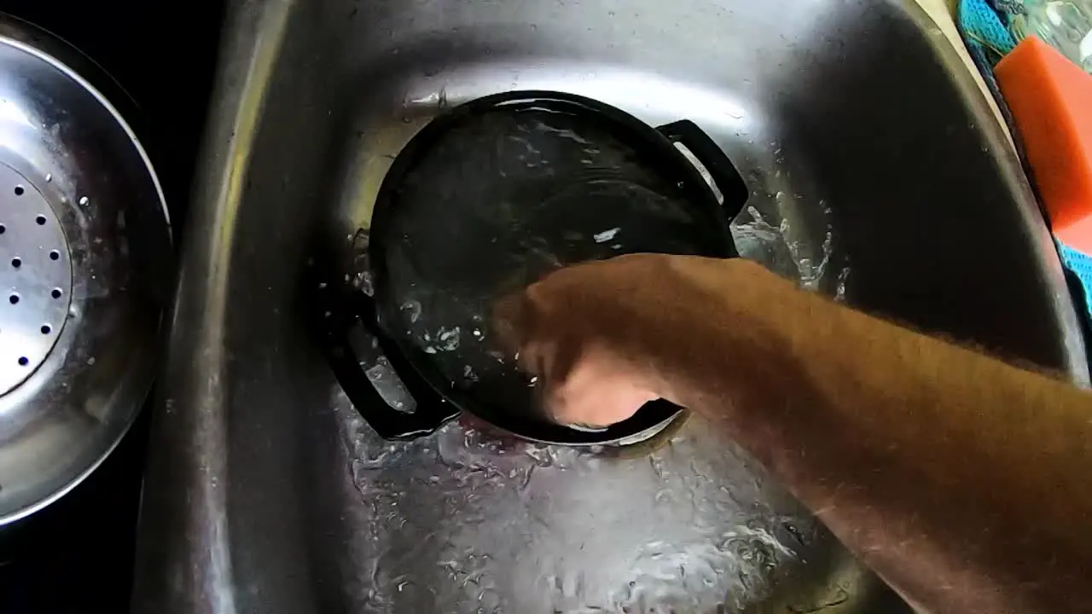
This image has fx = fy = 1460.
Ignore everything else; how wide is the cast iron pan at (509, 240), in m?
0.257 meters.
Okay, and how long is the pan handle at (359, 350), in m?
0.122 meters.
